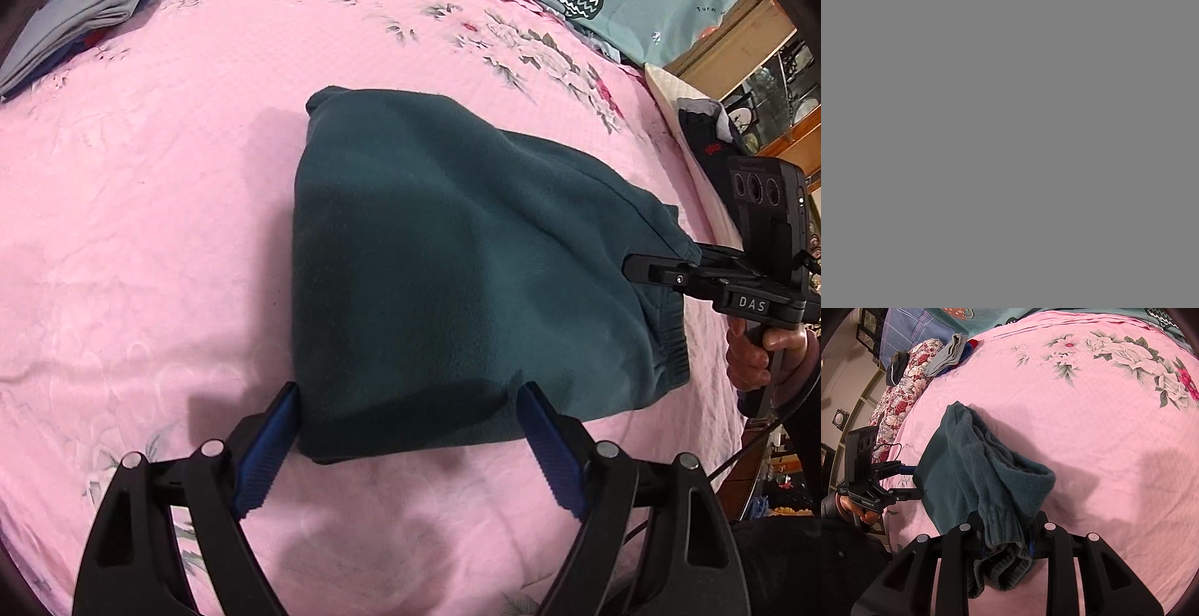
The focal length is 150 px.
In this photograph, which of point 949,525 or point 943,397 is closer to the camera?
point 949,525

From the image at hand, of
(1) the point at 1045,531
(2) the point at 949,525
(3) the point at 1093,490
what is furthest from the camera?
(2) the point at 949,525

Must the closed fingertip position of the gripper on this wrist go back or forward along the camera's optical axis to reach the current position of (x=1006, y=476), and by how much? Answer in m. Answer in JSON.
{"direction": "back", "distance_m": 0.030}

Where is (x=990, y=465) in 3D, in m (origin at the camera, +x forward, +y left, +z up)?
(0.109, 0.013, -0.002)

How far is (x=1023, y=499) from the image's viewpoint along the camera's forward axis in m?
0.091

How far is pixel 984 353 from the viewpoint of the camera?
0.360 m

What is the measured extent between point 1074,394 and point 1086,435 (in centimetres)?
6.4

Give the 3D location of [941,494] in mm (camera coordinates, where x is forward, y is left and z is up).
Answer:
(162, 81, -39)

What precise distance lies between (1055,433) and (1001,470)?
0.084 metres

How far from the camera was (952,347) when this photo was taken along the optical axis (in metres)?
0.353

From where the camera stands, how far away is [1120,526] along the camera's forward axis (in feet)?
0.278

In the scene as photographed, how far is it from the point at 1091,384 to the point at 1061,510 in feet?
0.524

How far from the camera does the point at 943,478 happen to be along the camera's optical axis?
169 mm

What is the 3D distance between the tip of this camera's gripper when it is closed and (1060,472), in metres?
0.056

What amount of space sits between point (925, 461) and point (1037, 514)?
0.628 feet

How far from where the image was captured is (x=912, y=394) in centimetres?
54.5

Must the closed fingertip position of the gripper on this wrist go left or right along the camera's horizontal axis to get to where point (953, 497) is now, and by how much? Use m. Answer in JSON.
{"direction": "left", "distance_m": 0.062}

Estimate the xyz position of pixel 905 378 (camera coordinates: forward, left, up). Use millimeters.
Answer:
(516, 530, 430)

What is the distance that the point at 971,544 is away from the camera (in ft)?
0.226

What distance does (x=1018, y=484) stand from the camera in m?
0.095

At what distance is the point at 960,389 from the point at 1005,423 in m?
0.221

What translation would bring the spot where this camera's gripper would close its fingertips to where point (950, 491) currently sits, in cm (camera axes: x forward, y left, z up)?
(2.7, 6.7, 0.4)

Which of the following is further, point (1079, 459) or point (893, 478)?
point (893, 478)

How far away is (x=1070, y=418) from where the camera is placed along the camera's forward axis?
149 millimetres

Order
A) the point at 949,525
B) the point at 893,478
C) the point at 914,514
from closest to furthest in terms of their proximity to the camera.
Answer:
1. the point at 949,525
2. the point at 914,514
3. the point at 893,478

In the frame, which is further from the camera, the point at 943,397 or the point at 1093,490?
the point at 943,397

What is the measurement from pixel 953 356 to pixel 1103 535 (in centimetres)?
57.8
